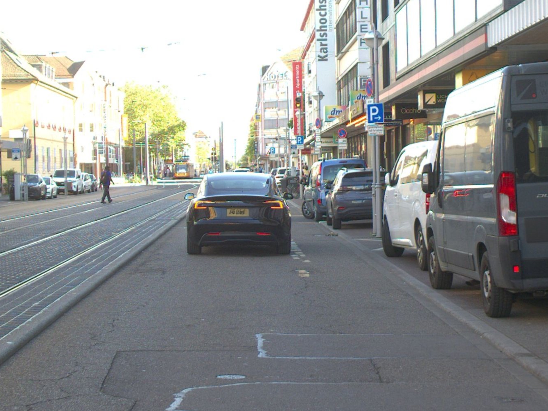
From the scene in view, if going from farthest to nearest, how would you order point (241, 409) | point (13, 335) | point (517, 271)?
point (517, 271) > point (13, 335) > point (241, 409)

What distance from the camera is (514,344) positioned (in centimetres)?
1201

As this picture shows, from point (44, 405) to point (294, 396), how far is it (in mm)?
1673

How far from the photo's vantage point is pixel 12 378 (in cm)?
1014

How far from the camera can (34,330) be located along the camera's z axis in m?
12.4

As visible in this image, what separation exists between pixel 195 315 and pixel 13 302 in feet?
7.14

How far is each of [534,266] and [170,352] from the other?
11.8ft

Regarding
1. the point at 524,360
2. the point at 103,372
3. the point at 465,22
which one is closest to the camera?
the point at 103,372

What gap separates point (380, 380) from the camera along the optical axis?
10.2m

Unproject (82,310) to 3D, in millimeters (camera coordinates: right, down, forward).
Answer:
(-2017, 1100, 14741)

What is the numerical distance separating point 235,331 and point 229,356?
1648mm

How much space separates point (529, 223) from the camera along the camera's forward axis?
515 inches

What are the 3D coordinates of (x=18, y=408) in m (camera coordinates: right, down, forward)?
(-1.61, 1.27, 8.81)

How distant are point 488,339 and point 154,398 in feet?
14.0

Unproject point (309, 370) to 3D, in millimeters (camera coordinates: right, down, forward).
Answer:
(267, 1250, 10694)

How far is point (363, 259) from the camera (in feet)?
74.8

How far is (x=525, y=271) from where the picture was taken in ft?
42.7

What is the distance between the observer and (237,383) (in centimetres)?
995

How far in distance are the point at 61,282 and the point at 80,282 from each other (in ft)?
0.98

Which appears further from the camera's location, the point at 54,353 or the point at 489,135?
the point at 489,135

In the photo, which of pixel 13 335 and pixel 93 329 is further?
pixel 93 329

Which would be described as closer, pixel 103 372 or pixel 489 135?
pixel 103 372

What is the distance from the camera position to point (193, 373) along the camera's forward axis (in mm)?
10403
